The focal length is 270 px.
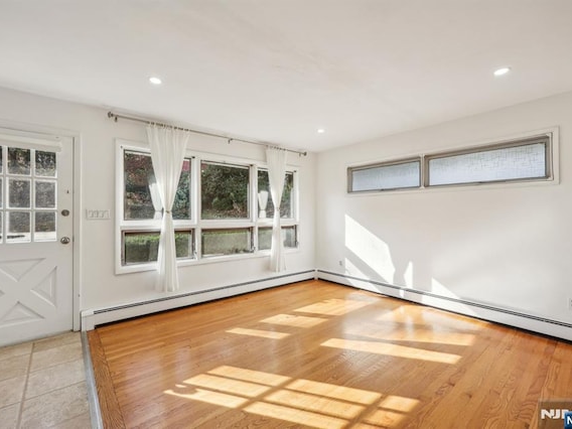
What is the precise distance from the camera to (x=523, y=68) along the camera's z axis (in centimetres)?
244

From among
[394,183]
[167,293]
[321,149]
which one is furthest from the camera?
[321,149]

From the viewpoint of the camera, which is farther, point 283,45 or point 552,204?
point 552,204

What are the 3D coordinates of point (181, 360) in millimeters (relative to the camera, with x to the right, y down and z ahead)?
(-953, 1328, 2456)

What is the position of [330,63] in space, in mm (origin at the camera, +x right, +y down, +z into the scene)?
(381, -1286, 2326)

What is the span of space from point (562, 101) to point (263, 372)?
4.05 m

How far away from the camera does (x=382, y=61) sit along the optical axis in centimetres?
230

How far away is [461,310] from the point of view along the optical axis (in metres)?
3.60

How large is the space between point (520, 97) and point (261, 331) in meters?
3.85

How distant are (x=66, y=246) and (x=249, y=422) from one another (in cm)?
272

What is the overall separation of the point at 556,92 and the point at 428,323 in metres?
2.86

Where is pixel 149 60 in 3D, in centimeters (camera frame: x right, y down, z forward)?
(-113, -127, 222)

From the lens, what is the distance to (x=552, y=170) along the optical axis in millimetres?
2988

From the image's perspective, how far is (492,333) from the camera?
3.05 metres

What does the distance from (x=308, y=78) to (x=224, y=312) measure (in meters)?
3.01

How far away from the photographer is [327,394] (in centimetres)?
200

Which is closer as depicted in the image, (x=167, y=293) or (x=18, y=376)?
(x=18, y=376)

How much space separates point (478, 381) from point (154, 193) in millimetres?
3940

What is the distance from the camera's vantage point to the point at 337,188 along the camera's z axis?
5207 millimetres

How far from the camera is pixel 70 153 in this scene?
2996 millimetres

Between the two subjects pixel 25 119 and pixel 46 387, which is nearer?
pixel 46 387

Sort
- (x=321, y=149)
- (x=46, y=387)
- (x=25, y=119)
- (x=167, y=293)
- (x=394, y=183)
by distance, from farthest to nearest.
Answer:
(x=321, y=149)
(x=394, y=183)
(x=167, y=293)
(x=25, y=119)
(x=46, y=387)

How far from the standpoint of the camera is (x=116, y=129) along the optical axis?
3297mm
